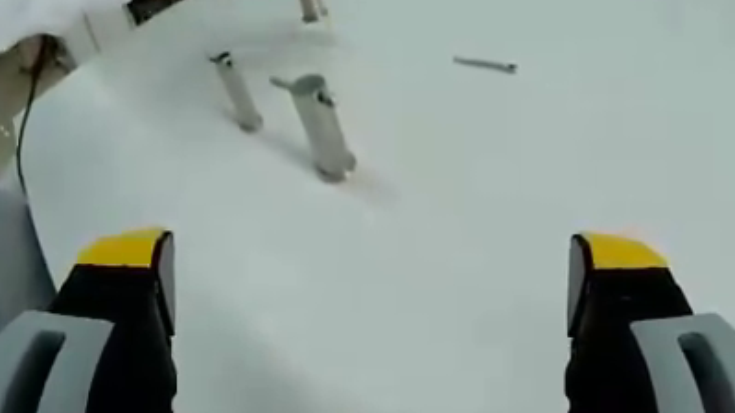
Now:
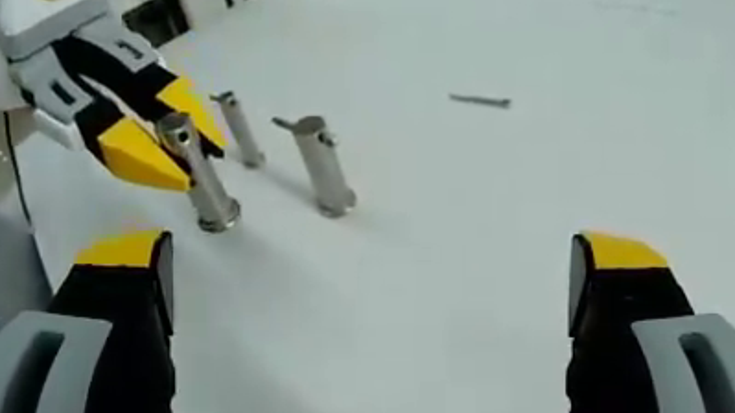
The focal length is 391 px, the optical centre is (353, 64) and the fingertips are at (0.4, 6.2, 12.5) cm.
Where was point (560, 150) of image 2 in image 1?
[566, 118]
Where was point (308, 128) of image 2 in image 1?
[307, 87]
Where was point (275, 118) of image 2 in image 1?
[272, 78]
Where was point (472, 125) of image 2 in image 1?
[476, 90]
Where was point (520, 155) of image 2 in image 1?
[525, 122]
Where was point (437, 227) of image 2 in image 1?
[439, 194]
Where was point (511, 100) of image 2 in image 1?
[516, 65]
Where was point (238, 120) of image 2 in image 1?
[235, 82]
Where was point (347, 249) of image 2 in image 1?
[345, 217]
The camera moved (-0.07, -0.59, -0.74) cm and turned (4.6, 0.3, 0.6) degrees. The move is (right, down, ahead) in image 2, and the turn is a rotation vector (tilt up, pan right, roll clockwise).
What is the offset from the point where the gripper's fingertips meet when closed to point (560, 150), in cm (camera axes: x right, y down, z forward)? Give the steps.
Same point in image 1: (566, 118)
Lens distortion: too large to triangulate
Depth ≈ 23.1 cm
Right of the camera ≈ 13.9 cm
Down from the camera ≈ 5.7 cm
Offset = (right, down, depth) - fingertips = (13.9, 5.7, 23.1) - (0.4, 6.2, 12.5) = (13.5, -0.5, 10.6) cm
Would closing now pinch that exact spot? no
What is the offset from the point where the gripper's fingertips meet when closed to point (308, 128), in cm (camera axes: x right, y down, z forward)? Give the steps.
Same point in image 1: (307, 87)
Lens distortion: small
With the camera's turn undone = (307, 87) rotated by (-4.6, -0.3, -0.6) degrees = (305, 119)
Shift in y = 119 - 128 = -9 px, too small to triangulate
Depth ≈ 20.9 cm
Right of the camera = (x - centre x) · depth / focal length = (308 - 353) · 20.9 / 391 = -2.4 cm
Down from the camera = (y - centre y) · depth / focal length = (128 - 64) · 20.9 / 391 = 3.4 cm
Offset = (right, down, depth) - fingertips = (-2.4, 3.4, 20.9) - (0.4, 6.2, 12.5) = (-2.8, -2.8, 8.4) cm
Would closing now pinch that exact spot? no
